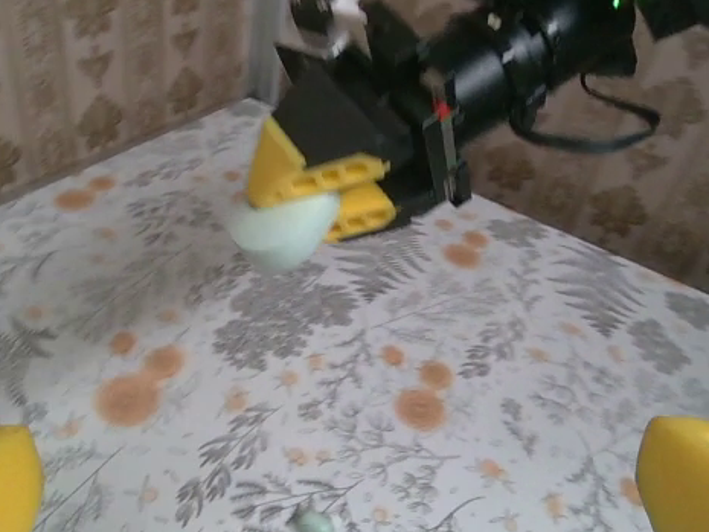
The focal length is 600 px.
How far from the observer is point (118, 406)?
42.4 centimetres

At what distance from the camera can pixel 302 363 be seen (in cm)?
48.7

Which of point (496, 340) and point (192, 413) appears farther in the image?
point (496, 340)

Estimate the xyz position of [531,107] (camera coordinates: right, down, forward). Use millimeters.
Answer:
(83, -75, 278)

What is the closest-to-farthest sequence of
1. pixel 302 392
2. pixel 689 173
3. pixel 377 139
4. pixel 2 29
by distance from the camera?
pixel 377 139, pixel 302 392, pixel 2 29, pixel 689 173

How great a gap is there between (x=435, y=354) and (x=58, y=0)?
0.506 meters

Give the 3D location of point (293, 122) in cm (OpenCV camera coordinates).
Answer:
(-2.7, -6.3, 25.8)

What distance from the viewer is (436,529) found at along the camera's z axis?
39.9 cm

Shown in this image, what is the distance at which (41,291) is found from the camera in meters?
0.495

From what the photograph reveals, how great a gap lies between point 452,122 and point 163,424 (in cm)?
29.7

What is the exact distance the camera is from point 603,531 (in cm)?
42.1

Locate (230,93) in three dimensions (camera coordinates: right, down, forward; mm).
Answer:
(-188, -262, 882)

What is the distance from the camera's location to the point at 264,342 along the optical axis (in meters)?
0.497

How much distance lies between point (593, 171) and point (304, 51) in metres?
0.516

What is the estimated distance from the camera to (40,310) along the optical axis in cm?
48.0

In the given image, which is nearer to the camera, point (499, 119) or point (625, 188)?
point (499, 119)

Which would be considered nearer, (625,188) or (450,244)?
(450,244)

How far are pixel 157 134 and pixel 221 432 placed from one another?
17.94 inches

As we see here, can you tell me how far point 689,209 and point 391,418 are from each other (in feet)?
1.512

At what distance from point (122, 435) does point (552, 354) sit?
368mm

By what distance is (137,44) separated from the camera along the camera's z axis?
26.91 inches

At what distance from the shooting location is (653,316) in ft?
2.025

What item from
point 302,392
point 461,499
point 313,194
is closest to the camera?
point 313,194
